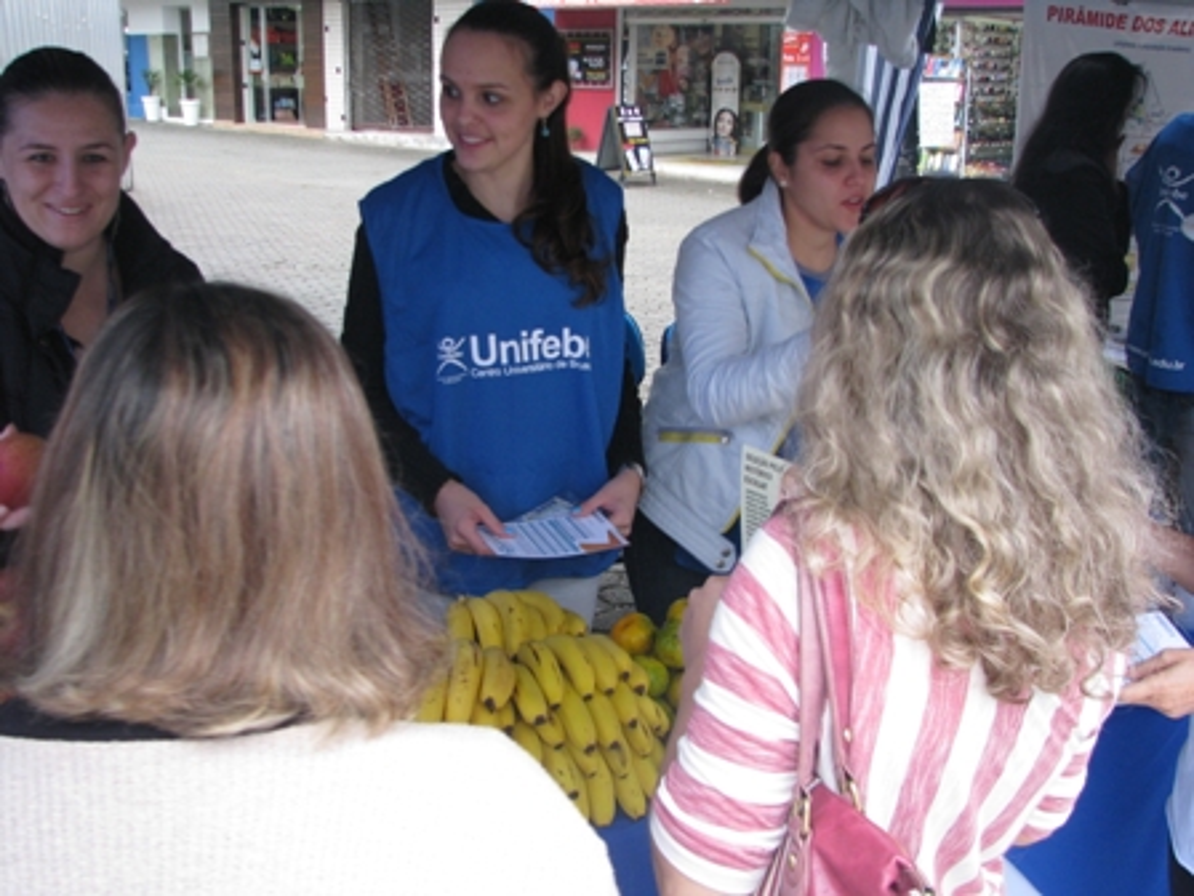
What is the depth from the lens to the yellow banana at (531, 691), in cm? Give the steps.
Edges: (515, 664), (540, 724)
Real size parallel to the image plane: about 11.0 cm
Apparent size = sqrt((540 - 515)^2 + (724 - 664)^2) = 65 px
Focal length: about 1140 px
Distance from the camera = focal length * real size / apparent size = 1140 * 11.0 / 65 = 192.9 cm
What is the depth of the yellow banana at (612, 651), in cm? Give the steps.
Edges: (593, 633), (627, 679)
Real size parallel to the image plane: about 10.6 cm
Apparent size = sqrt((627 - 593)^2 + (679 - 633)^2) = 57 px
Distance from the camera = focal length * real size / apparent size = 1140 * 10.6 / 57 = 212.0 cm
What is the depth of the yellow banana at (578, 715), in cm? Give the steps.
Edges: (567, 685), (585, 752)
Real size parallel to the image plane: about 12.1 cm
Apparent size = sqrt((585 - 567)^2 + (752 - 685)^2) = 69 px
Distance from the camera = focal length * real size / apparent size = 1140 * 12.1 / 69 = 199.9 cm
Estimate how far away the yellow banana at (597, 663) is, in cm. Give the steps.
Edges: (587, 636), (611, 692)
Real size parallel to the image plane: about 11.1 cm
Apparent size = sqrt((611 - 587)^2 + (692 - 636)^2) = 61 px
Distance from the camera = focal length * real size / apparent size = 1140 * 11.1 / 61 = 207.4 cm
